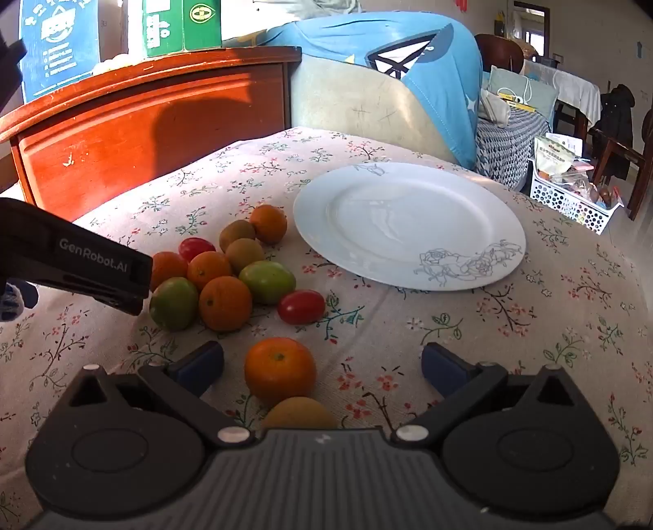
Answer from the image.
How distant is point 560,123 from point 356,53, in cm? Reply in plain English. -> I'd say 318.6 cm.
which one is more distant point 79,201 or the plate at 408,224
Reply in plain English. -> Point 79,201 lies farther out.
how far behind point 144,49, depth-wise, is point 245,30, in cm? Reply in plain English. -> Around 31.0 cm, I think.
